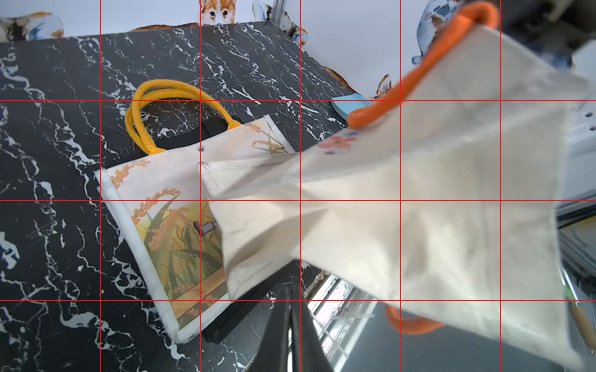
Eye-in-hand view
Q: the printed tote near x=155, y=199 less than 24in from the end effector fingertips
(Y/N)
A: Y
